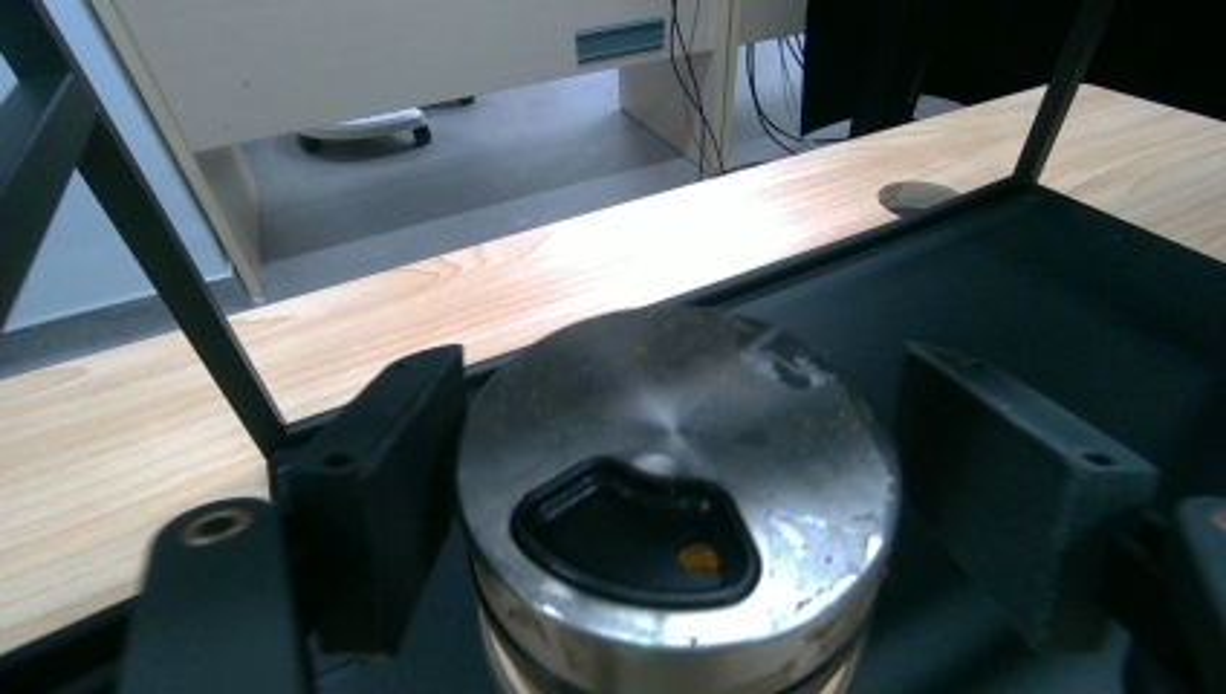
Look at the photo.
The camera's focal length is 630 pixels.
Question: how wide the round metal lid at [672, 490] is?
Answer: around 52 millimeters

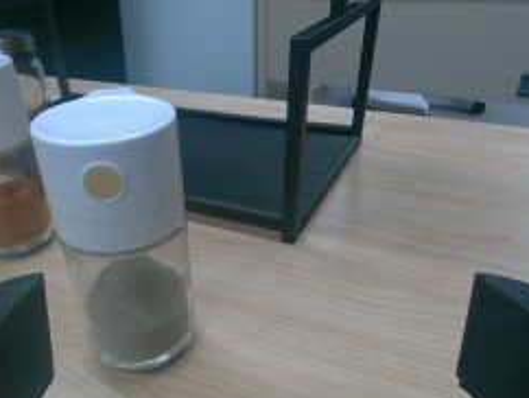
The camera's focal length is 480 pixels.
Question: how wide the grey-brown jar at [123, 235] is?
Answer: around 58 millimeters

